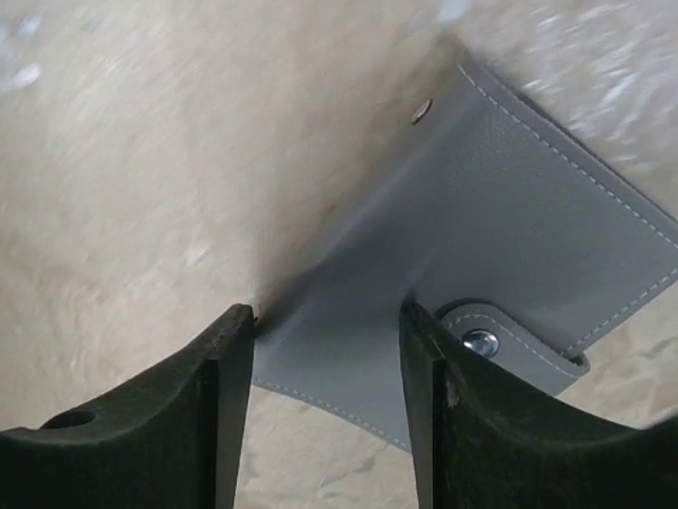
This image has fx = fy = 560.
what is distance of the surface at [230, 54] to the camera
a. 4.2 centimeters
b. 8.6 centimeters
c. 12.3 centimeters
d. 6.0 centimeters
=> c. 12.3 centimeters
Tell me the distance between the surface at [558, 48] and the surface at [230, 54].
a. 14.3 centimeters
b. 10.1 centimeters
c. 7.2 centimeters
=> c. 7.2 centimeters
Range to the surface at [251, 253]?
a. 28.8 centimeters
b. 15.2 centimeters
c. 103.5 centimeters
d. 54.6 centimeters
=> b. 15.2 centimeters
